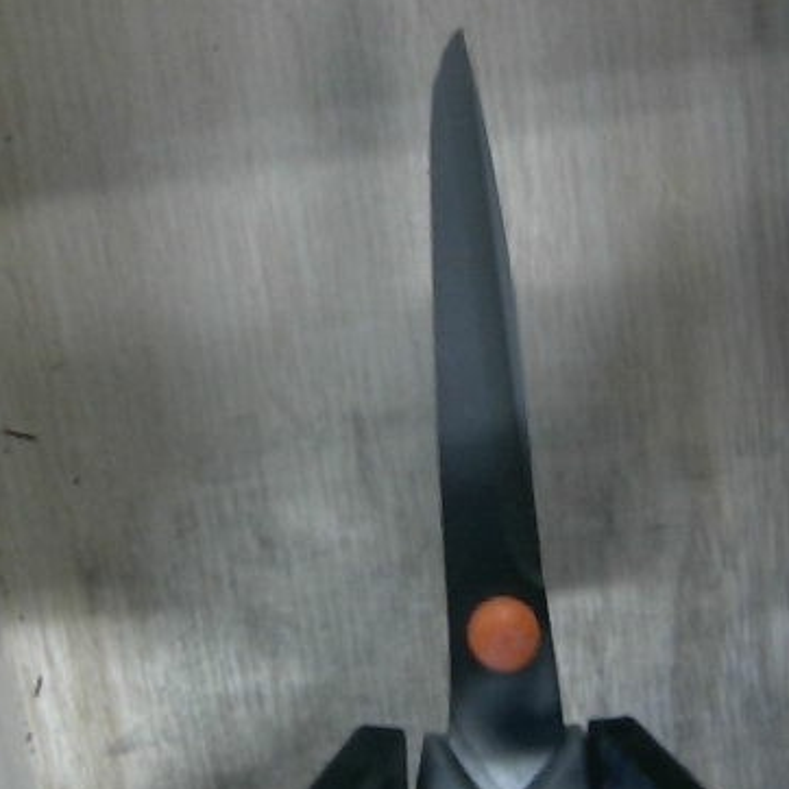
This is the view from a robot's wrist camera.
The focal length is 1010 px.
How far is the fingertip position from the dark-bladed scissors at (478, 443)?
5.8 centimetres.
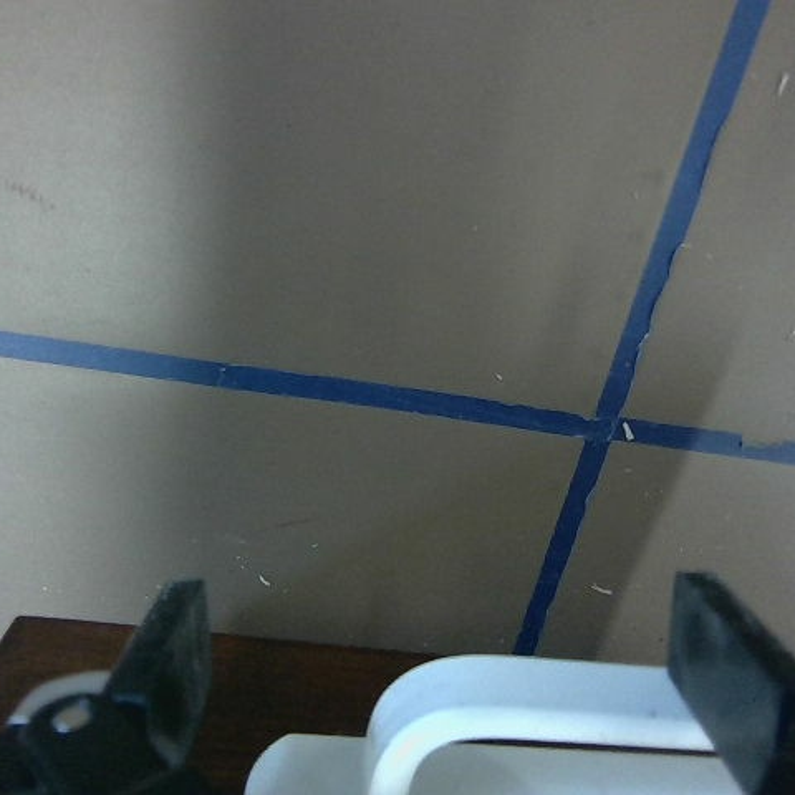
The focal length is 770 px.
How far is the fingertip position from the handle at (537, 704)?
4.0 centimetres.
